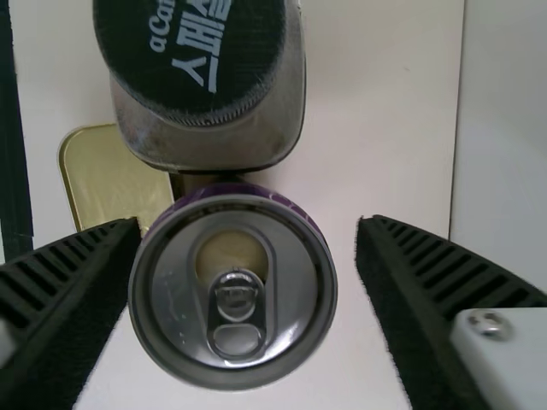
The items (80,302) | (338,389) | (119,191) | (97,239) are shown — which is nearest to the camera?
(80,302)

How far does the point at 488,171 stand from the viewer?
22.6 cm

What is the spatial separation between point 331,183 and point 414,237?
0.486 ft

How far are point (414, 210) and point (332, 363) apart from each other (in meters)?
0.136

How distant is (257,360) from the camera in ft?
0.308

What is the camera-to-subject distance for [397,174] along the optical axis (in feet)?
0.818

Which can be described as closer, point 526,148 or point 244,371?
point 244,371

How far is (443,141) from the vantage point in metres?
0.250

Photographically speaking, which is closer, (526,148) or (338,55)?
(526,148)

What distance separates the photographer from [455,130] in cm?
25.0

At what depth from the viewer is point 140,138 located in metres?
0.106

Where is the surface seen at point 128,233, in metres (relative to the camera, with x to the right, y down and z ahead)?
(-0.046, 0.009, 0.106)

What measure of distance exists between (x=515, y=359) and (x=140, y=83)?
8.5 cm

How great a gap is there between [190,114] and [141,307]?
52 mm

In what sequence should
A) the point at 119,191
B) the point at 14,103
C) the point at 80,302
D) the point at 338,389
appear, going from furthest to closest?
the point at 338,389
the point at 14,103
the point at 119,191
the point at 80,302

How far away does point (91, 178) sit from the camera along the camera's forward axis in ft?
0.589

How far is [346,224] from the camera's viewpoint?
0.250 meters

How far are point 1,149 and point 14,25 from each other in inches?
3.06

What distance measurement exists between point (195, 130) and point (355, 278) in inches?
7.89

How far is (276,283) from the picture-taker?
9.1 cm

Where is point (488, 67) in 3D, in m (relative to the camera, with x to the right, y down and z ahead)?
(0.143, -0.091, 0.221)

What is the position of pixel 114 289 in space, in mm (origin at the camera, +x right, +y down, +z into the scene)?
(-45, 24, 94)

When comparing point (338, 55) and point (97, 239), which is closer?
point (97, 239)
